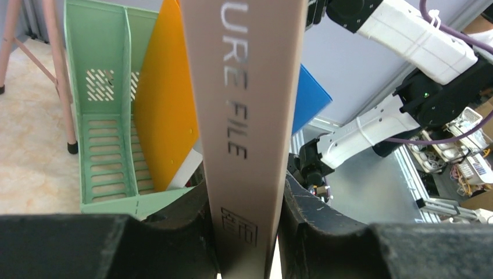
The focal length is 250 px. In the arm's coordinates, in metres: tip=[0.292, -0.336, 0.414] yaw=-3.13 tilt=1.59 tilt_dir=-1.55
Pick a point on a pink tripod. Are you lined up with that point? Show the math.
Pink tripod: pixel (60, 81)
Spot straight below the gripper: below the picture
Offset right in the picture ~ -0.263 m
Offset up in the picture ~ 0.271 m
Picture right, in the arm's axes = (cos(yaw), sin(yaw)) = (cos(-3.13), sin(-3.13)) = (-1.000, -0.012)
Picture up, in the arm's axes = (-sin(yaw), cos(yaw)) = (0.012, -1.000)
Move = offset right * picture right + offset up * picture up = -0.263 * (-1.000, -0.012) + 0.271 * (0.012, -1.000) = (0.266, -0.268) m
New position = tip + move = (0.292, -0.336) + (0.266, -0.268) = (0.558, -0.604) m
Distance to move = sqrt(0.266**2 + (-0.268)**2) = 0.378 m
Lined up (within 0.02 m)? 0.378 >= 0.02, so no
